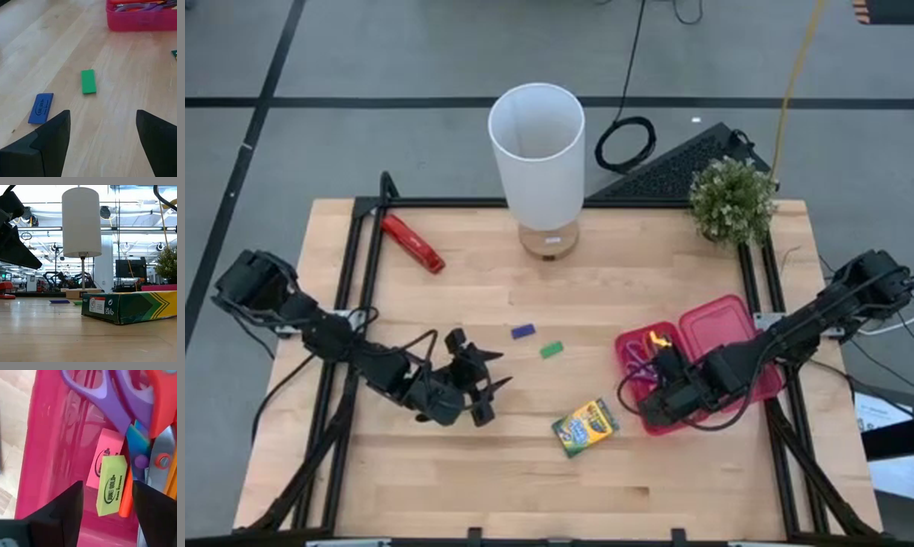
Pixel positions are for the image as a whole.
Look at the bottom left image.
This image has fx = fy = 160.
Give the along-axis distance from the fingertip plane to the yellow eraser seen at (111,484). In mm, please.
12 mm
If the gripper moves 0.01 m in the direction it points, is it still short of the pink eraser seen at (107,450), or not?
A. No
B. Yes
B
